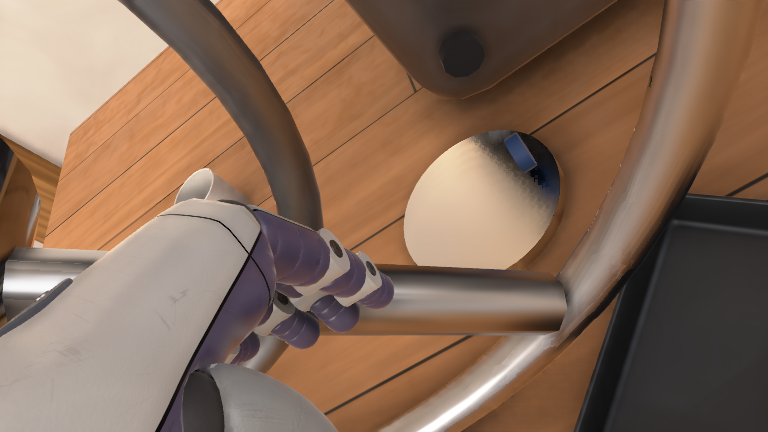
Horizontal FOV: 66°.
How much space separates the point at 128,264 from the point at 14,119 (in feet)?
8.02

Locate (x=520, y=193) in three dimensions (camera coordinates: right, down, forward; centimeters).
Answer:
(9.8, -1.6, 42.4)

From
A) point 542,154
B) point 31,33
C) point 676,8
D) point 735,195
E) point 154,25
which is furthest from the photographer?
point 31,33

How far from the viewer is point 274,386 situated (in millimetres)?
102

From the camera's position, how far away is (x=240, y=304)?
11.6cm

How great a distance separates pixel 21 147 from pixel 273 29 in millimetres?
1855

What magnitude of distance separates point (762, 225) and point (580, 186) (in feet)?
0.38

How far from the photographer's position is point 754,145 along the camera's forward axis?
355mm

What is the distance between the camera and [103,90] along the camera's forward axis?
7.005 ft

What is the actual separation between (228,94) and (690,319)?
28.3 centimetres

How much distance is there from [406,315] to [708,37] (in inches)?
5.94

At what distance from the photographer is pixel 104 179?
918mm

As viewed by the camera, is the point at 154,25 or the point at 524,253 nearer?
the point at 154,25

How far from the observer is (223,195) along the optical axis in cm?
61.0

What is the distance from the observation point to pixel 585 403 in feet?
1.00

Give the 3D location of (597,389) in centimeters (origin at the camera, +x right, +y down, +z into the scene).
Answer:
(11.3, 9.2, 31.2)

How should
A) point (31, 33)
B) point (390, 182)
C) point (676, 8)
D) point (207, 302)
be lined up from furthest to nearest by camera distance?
point (31, 33) → point (390, 182) → point (676, 8) → point (207, 302)

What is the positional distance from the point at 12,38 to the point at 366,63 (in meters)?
1.81

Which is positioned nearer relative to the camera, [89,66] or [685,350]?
[685,350]

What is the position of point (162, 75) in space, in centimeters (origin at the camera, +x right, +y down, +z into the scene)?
(-37.1, -23.5, 98.8)

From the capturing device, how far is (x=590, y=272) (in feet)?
0.89

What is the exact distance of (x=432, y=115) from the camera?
0.54m

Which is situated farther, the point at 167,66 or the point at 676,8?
the point at 167,66
